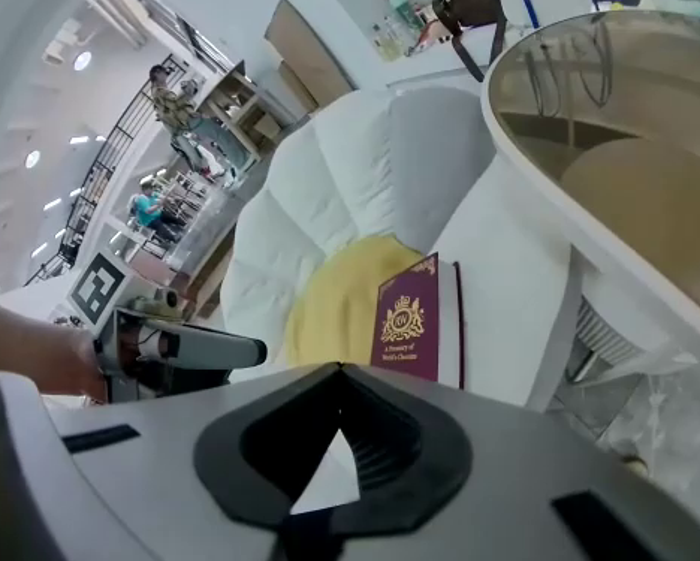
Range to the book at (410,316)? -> 301 millimeters
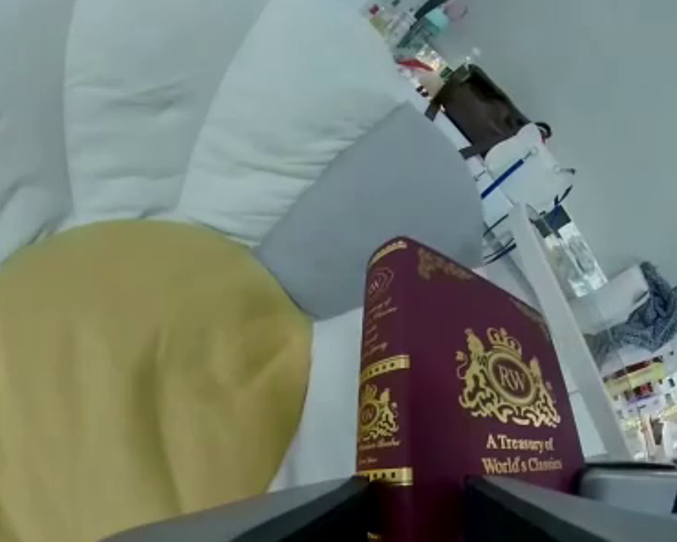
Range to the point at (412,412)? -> 88 millimeters
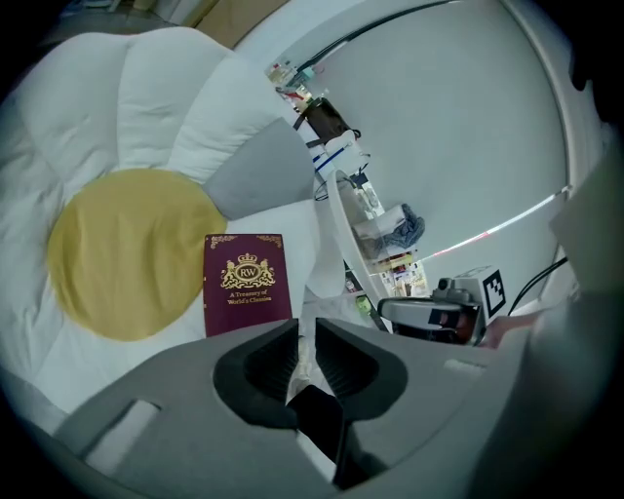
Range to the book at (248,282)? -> 252 millimeters
